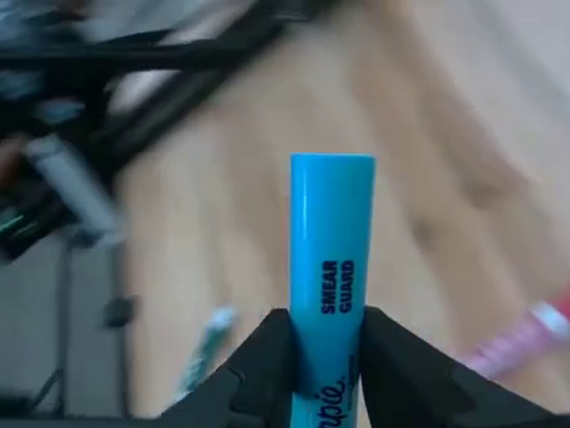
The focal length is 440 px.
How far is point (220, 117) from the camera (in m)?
0.494
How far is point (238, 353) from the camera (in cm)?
7.9
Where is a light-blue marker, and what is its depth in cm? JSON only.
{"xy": [333, 177], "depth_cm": 8.6}
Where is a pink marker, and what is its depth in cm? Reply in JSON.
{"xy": [550, 321], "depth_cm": 24.9}
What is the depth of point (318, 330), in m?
0.092
